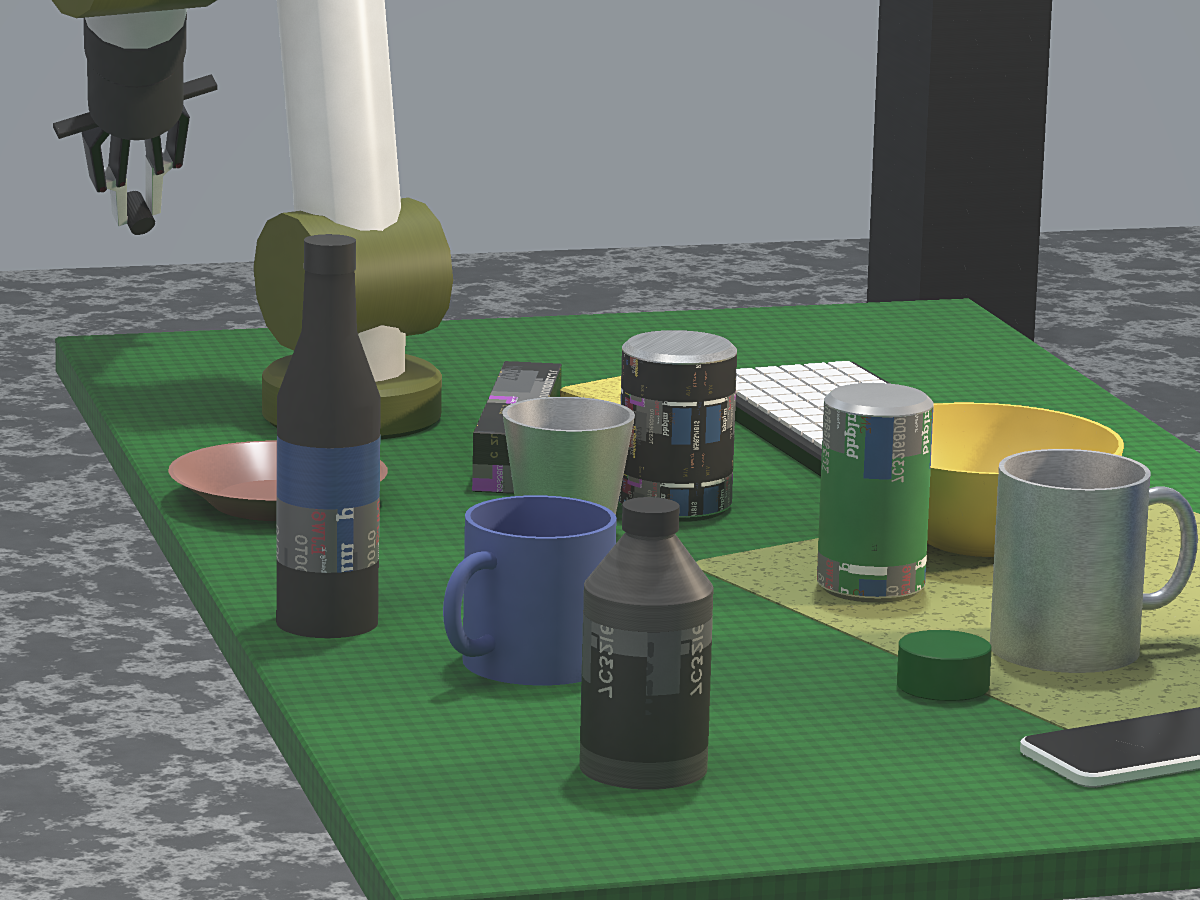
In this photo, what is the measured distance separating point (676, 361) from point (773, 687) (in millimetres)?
344

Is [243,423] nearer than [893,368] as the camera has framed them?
Yes

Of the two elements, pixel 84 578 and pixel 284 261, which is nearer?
pixel 284 261

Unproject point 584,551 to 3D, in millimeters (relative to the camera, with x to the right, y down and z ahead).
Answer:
(-9, 57, 2383)

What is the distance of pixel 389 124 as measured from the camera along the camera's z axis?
288.6cm

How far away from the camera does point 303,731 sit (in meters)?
2.31

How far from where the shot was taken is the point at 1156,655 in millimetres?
2471

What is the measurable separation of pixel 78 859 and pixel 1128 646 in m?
2.19

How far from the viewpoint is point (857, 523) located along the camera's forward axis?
8.337ft

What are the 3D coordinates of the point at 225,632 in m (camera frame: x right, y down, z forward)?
(-0.222, 0.108, 2.507)

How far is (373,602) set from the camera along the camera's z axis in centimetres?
248.2

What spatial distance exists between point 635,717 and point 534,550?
180mm

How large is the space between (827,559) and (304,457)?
33.6 centimetres

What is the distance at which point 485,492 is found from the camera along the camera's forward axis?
9.089 feet

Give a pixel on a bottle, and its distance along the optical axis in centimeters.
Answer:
(328,459), 243.9 centimeters

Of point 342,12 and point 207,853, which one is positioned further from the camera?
point 207,853

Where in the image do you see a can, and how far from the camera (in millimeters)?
[680, 420], 2694 millimeters

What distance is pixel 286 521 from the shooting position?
2.46 meters

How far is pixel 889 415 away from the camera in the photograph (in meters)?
2.52
